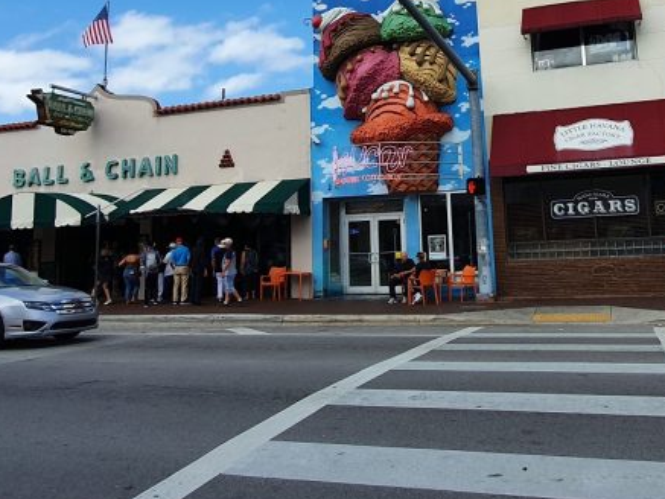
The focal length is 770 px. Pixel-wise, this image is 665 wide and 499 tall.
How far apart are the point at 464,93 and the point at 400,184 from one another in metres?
2.98

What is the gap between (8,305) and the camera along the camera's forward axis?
13180 millimetres

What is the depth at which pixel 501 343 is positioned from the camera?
1116 cm

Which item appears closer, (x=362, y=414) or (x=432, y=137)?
(x=362, y=414)

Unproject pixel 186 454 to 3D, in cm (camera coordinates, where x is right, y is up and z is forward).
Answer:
(-103, -145, 607)

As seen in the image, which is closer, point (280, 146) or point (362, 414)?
point (362, 414)

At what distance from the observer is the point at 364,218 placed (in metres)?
21.2

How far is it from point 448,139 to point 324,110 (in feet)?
12.2

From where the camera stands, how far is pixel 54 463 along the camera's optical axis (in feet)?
19.9

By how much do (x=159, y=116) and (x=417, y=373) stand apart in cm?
1717

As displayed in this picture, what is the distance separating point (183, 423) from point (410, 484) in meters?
2.65

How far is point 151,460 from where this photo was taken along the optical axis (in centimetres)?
597

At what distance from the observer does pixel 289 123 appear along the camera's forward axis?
21.9 meters

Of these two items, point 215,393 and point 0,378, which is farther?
point 0,378

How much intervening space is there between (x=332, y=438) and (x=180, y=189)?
17586 millimetres

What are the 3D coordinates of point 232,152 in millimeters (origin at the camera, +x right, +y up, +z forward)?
(-2859, 2885, 22635)

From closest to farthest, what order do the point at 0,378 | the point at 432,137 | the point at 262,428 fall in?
the point at 262,428
the point at 0,378
the point at 432,137

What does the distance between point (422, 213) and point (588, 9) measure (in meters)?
6.74

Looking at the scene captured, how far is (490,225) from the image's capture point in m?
17.8

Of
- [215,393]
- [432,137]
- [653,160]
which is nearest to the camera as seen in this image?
[215,393]

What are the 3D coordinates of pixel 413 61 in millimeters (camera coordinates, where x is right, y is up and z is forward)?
(2129, 4952, 19606)

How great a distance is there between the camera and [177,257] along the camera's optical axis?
21.0m

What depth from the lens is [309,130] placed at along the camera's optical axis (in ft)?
70.9
